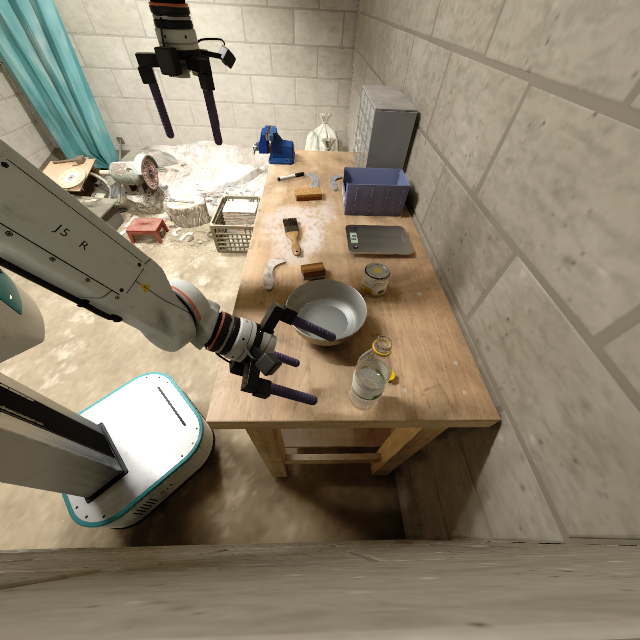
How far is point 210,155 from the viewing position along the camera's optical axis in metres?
3.056

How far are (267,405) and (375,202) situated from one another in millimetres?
845

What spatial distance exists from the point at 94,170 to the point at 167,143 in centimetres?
82.3

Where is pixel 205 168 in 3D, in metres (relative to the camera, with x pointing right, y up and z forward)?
(-1.312, 1.736, 3.042)

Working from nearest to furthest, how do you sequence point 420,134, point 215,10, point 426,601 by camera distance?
1. point 426,601
2. point 420,134
3. point 215,10

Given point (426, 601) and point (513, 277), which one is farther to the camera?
point (513, 277)

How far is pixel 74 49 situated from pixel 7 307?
3.629m

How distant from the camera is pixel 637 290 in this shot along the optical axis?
13.23 inches

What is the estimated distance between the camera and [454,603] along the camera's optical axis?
85mm

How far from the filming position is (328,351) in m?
0.654

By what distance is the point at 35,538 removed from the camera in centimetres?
107.6

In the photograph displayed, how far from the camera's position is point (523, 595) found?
9.3 centimetres

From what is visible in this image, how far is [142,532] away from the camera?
1101 mm

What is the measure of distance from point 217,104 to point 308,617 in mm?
3797

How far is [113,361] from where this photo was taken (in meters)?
1.592

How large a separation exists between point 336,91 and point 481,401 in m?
3.364

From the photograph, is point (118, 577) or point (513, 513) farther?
point (513, 513)

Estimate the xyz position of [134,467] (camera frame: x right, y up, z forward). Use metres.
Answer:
(-0.713, -0.567, 1.021)

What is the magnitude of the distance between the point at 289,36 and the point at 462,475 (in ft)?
11.686

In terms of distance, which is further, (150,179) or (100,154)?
(100,154)

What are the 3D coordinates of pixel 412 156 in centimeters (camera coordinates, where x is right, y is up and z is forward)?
(37.6, 66.4, 107.8)

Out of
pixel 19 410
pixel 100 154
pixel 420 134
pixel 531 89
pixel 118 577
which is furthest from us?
pixel 100 154

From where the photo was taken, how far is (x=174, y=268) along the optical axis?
213.4 cm
